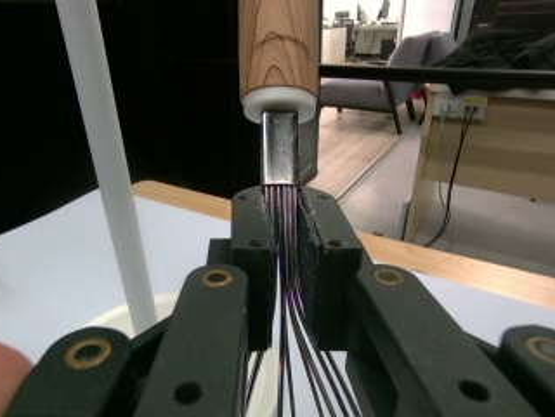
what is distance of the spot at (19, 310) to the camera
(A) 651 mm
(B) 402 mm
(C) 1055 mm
B
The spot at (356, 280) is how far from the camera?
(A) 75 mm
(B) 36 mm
A
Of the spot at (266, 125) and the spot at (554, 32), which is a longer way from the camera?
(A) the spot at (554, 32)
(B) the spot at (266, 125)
A
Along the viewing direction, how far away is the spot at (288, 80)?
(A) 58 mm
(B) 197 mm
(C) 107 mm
C
